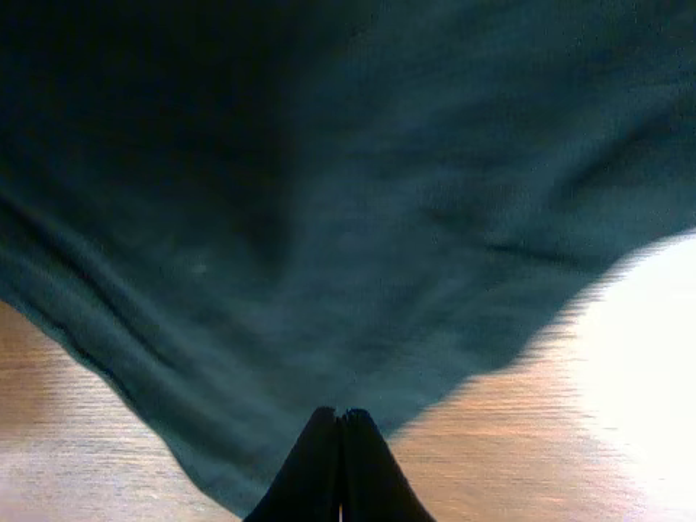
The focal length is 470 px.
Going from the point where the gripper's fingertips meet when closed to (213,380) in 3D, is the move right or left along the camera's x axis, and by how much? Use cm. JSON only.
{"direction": "left", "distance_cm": 4.2}

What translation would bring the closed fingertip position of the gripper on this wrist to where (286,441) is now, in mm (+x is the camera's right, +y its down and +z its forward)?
(-19, 26, 63)

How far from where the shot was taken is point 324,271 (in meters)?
0.129

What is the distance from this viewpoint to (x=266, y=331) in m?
0.140

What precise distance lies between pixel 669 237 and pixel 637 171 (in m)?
0.018

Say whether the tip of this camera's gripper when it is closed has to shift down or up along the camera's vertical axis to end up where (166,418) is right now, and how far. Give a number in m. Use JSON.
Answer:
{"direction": "down", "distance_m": 0.021}

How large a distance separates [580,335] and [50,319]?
0.538 feet

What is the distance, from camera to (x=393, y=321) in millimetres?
131

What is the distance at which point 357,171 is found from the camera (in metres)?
0.116

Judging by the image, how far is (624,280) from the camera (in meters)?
0.114

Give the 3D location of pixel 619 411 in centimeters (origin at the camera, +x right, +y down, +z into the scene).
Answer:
(7.4, 4.1, 12.9)

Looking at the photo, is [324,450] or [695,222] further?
[695,222]

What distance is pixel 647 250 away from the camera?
11.0cm

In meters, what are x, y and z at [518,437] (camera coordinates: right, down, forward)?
(0.050, 0.052, 0.139)

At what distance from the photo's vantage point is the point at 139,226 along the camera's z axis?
135 millimetres

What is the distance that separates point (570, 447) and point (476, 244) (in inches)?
2.74

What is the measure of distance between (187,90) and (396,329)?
8.3cm

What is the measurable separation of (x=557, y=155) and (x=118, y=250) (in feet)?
0.400

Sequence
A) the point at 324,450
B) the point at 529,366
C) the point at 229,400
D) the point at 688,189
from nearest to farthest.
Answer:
the point at 324,450
the point at 688,189
the point at 529,366
the point at 229,400

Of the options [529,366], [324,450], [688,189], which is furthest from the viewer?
[529,366]

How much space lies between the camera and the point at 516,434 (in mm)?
139

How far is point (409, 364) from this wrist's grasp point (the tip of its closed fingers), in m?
0.045

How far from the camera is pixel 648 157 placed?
0.102 metres

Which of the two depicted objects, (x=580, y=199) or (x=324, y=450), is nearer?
(x=324, y=450)

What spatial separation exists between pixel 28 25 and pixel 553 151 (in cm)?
13.3

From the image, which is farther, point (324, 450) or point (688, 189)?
point (688, 189)

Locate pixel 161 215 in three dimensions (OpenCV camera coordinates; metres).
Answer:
(-0.053, -0.013, 0.132)
